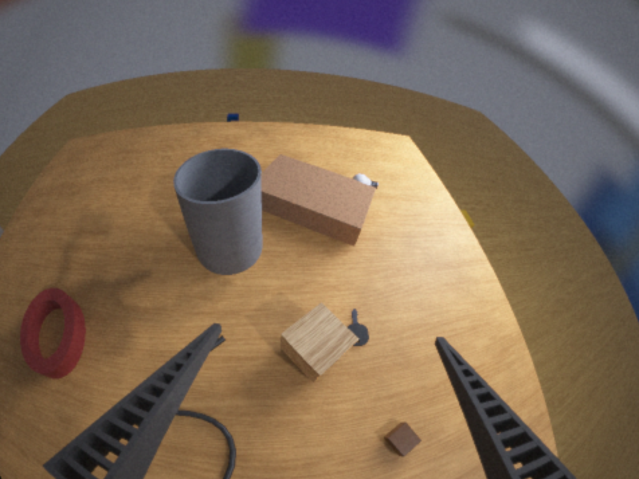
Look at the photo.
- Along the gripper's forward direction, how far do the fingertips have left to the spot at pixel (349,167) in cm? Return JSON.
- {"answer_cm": 39.0}
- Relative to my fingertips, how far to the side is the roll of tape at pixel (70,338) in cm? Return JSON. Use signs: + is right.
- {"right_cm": -27.8}
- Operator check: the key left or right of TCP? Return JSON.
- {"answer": "right"}
